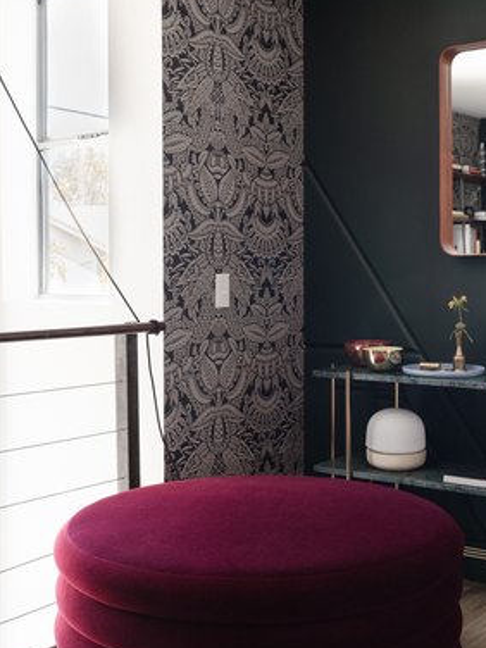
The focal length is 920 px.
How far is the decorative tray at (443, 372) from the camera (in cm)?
332.0
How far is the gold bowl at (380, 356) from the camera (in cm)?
345.1
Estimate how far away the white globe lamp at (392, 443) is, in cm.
338.5
